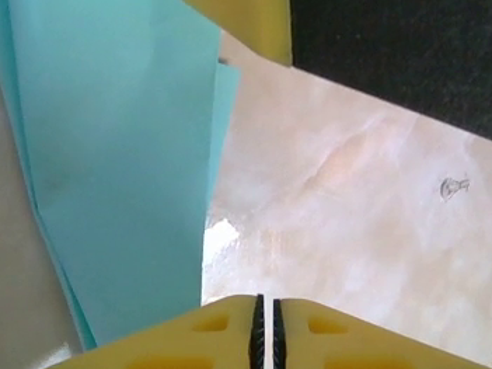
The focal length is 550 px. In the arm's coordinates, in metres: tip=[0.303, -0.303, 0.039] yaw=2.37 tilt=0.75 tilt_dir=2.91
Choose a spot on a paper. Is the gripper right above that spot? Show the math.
Paper: pixel (117, 89)
Where the gripper would land: (198, 283)
Offset right in the picture ≈ -0.016 m
Offset up in the picture ≈ 0.038 m
Picture right, in the arm's axes = (cos(yaw), sin(yaw)) = (cos(2.37), sin(2.37)) = (-0.717, 0.697)
Picture up, in the arm's axes = (-sin(yaw), cos(yaw)) = (-0.697, -0.717)
Move = offset right × picture right + offset up × picture up = -0.016 × (-0.717, 0.697) + 0.038 × (-0.697, -0.717) = (-0.015, -0.038) m
New position = tip + move = (0.303, -0.303) + (-0.015, -0.038) = (0.288, -0.341) m
Length of the move = √((-0.015)² + (-0.038)²) = 0.041 m
Lined up (within 0.02 m)? 0.041 ≥ 0.02, so no
